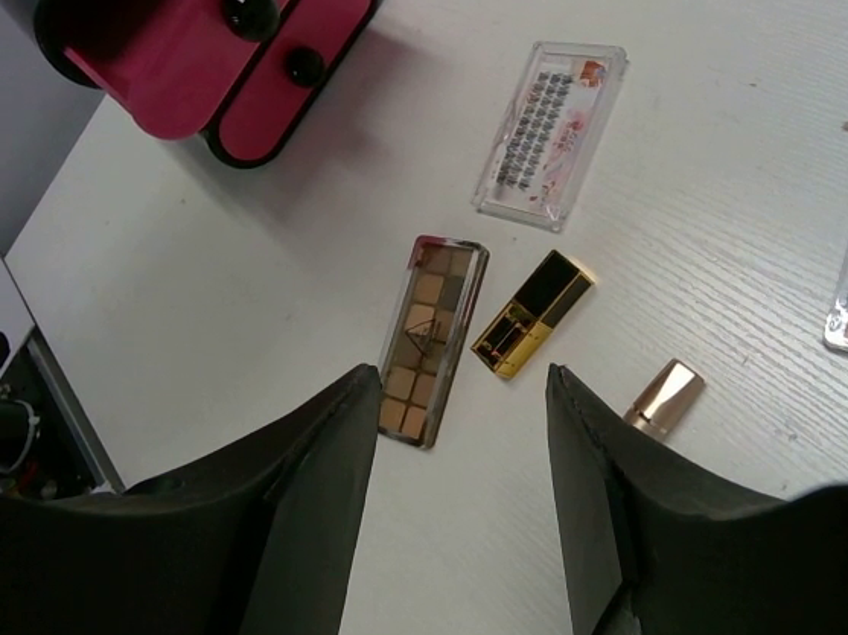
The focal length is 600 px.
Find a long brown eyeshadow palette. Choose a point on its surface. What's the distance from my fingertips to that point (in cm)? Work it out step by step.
Where the fingertips would meet: pixel (462, 380), depth ≈ 14.9 cm
Long brown eyeshadow palette: pixel (445, 273), depth ≈ 38.5 cm
Forward = object depth - fingertip depth = 38.5 - 14.9 = 23.6 cm
Right of the fingertips ≈ -2.1 cm
Down from the fingertips ≈ -4.3 cm
Distance = sqrt(forward^2 + right^2 + down^2) = sqrt(23.6^2 + (-2.1)^2 + (-4.3)^2) = 24.1 cm
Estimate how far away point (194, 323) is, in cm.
50.1
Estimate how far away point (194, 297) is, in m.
0.510
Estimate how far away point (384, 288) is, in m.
0.411
